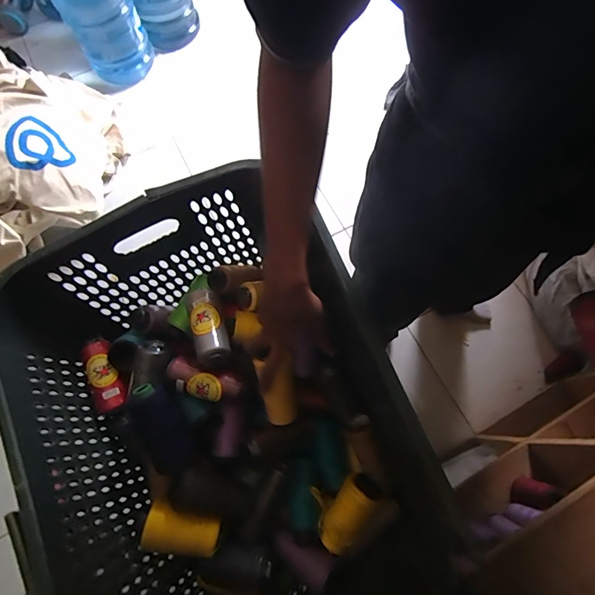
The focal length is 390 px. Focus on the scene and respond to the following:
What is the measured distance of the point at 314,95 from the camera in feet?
1.247

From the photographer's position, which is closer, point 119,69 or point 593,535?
point 593,535

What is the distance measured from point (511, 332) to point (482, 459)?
1.709 feet

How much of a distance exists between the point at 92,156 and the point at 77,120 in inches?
5.20

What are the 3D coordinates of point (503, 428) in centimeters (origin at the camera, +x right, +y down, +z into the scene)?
(57.3, 36.5, 107.6)

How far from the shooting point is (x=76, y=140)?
1.319m

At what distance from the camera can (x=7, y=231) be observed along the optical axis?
3.817 feet

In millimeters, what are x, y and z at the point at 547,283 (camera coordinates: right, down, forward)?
(741, -42, 1145)

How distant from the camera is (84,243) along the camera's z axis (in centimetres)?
47.6

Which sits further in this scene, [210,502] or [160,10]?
[160,10]

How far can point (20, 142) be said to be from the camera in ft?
3.695

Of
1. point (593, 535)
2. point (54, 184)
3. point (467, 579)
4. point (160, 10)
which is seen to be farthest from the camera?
point (160, 10)

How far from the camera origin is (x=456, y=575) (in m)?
0.417

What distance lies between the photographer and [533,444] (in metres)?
0.792

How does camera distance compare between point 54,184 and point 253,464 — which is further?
point 54,184

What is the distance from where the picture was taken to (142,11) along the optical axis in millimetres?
1470

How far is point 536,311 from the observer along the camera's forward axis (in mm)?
1196

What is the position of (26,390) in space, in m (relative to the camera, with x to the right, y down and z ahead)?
(-0.330, 0.113, 0.470)

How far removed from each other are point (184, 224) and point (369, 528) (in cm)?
50.9

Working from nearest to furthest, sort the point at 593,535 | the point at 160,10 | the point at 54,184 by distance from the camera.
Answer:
the point at 593,535
the point at 54,184
the point at 160,10

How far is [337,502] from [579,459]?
1.511 feet

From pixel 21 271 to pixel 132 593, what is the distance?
403 mm

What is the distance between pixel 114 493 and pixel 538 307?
3.966ft
